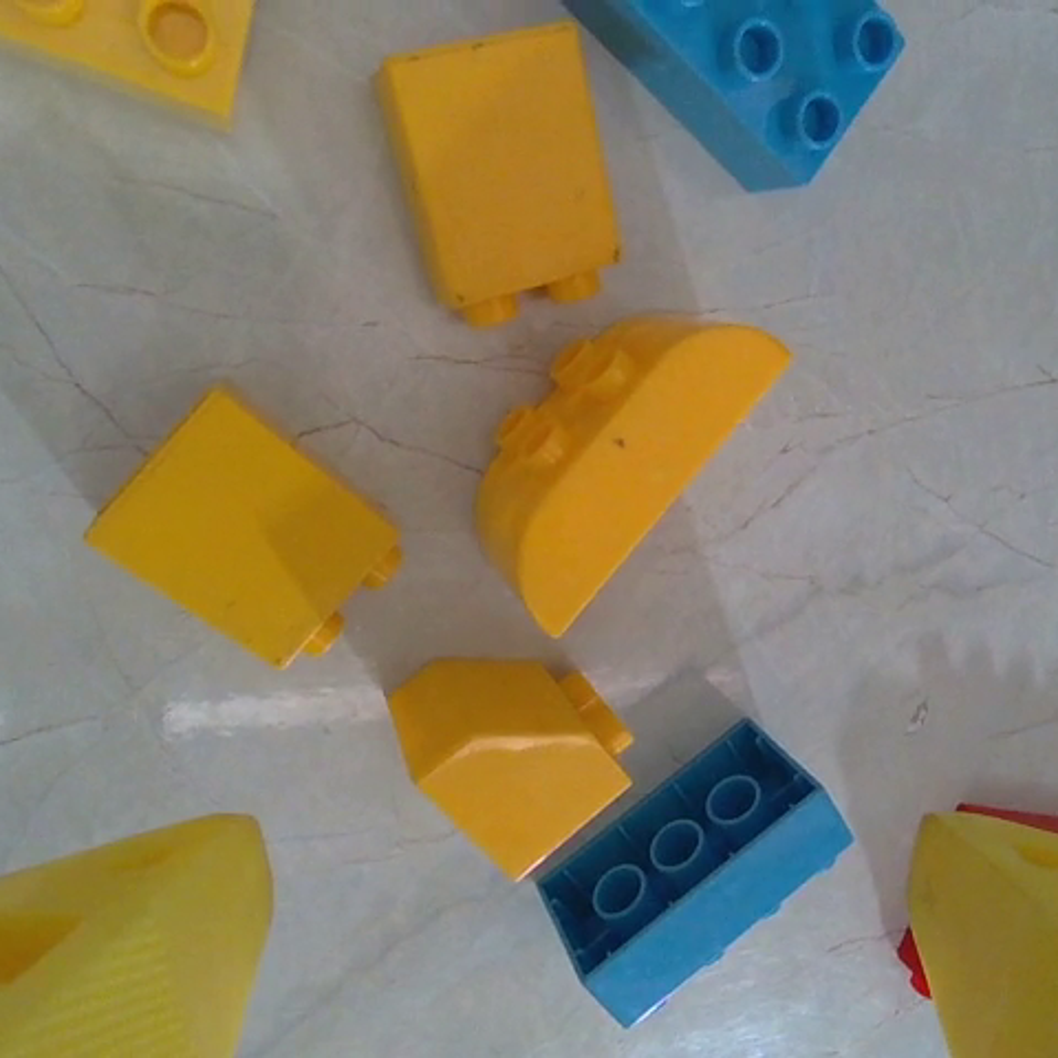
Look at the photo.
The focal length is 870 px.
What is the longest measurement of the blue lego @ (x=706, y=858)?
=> around 6.3 centimetres
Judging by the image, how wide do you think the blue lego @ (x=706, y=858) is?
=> around 3.6 centimetres
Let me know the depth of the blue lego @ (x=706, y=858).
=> around 18.6 centimetres
